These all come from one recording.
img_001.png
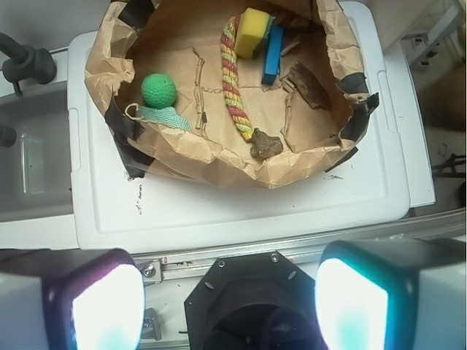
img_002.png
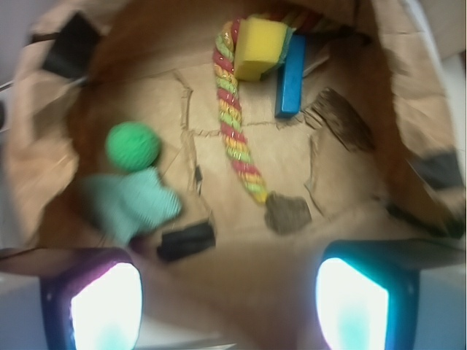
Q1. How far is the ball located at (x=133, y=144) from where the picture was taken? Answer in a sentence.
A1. Its depth is about 18.9 centimetres.

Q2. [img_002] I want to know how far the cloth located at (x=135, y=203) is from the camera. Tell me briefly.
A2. Around 19.3 centimetres.

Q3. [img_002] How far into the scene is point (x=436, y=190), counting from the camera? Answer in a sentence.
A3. Its depth is about 10.9 centimetres.

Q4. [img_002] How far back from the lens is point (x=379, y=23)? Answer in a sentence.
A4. Its depth is about 11.1 centimetres.

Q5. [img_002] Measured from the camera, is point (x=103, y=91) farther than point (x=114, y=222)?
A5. yes

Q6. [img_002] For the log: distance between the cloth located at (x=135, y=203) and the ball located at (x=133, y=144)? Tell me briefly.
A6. Just about 4.7 centimetres.

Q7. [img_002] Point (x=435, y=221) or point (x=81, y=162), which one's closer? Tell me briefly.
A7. Looks like point (x=435, y=221).

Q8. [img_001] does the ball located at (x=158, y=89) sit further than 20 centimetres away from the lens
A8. yes

